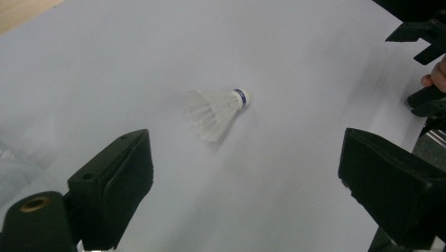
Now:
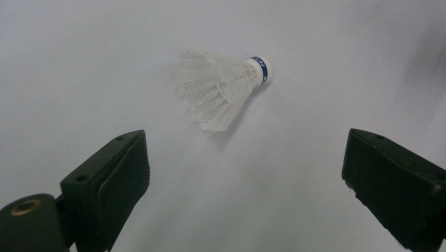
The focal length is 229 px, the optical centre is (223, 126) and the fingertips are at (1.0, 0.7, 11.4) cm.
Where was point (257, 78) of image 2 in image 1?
[238, 104]
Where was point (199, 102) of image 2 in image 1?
[199, 120]
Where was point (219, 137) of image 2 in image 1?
[213, 145]
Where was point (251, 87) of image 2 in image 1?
[234, 110]
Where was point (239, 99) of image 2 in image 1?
[226, 119]
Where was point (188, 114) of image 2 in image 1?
[192, 129]
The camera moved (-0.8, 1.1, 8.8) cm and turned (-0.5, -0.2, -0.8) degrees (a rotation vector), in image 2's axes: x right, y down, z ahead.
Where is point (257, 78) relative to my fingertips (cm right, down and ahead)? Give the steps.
Same point in image 1: (238, 104)
Lens distortion: small
With the camera's turn undone = (238, 104) rotated by (0.5, 0.2, 0.8) degrees = (239, 102)
Parallax in y = 102 − 78 = 24 px
Pixels from centre = 102 − 126 = -24 px
Depth = (focal length × move down − pixels from centre × move ahead) ÷ parallax = (229 × 1.1 − (-24) × 8.8) ÷ 24 = (251.9 − (-211.2)) ÷ 24 = 463.1 ÷ 24 = 19.3 cm
Right of the camera = (x − centre x) × depth ÷ focal length = (257 − 223) × 19.3 ÷ 229 = 2.9 cm
Down from the camera = (y − centre y) × depth ÷ focal length = (78 − 126) × 19.3 ÷ 229 = -4.0 cm
From the fingertips = (right, down, depth) − fingertips = (2.9, -4.0, 19.3) − (1.0, 0.7, 11.4) = (1.9, -4.7, 7.9) cm
Between the fingers? no
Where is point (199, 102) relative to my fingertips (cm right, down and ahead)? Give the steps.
Same point in image 1: (199, 120)
Lens distortion: small
With the camera's turn undone = (199, 120) rotated by (0.5, 0.2, 0.8) degrees = (200, 118)
Parallax in y = 118 − 102 = 16 px
Pixels from centre = 118 − 126 = -8 px
Depth = (focal length × move down − pixels from centre × move ahead) ÷ parallax = (229 × 1.1 − (-8) × 8.8) ÷ 16 = (251.9 − (-70.4)) ÷ 16 = 322.3 ÷ 16 = 20.1 cm
Right of the camera = (x − centre x) × depth ÷ focal length = (199 − 223) × 20.1 ÷ 229 = -2.1 cm
Down from the camera = (y − centre y) × depth ÷ focal length = (102 − 126) × 20.1 ÷ 229 = -2.1 cm
From the fingertips = (right, down, depth) − fingertips = (-2.1, -2.1, 20.1) − (1.0, 0.7, 11.4) = (-3.1, -2.8, 8.7) cm
Between the fingers? no
